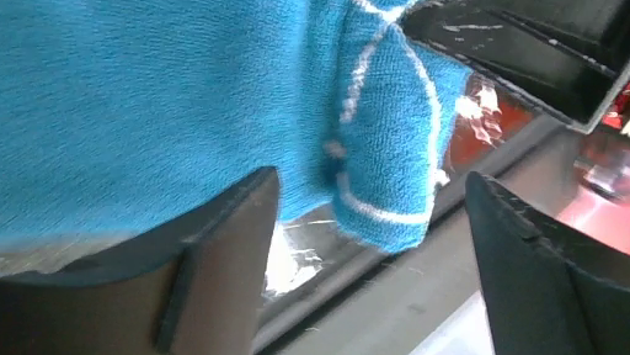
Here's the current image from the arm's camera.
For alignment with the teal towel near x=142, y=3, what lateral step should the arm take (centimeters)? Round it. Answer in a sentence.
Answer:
The side-to-side move that centers the gripper on the teal towel near x=142, y=3 is 7 cm to the left.
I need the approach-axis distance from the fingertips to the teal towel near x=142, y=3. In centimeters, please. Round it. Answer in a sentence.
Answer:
The approach depth from the fingertips to the teal towel near x=142, y=3 is about 3 cm.
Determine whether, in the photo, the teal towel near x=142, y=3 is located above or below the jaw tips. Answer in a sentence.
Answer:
In the photo, the teal towel near x=142, y=3 is above the jaw tips.
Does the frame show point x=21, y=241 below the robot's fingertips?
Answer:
Yes.
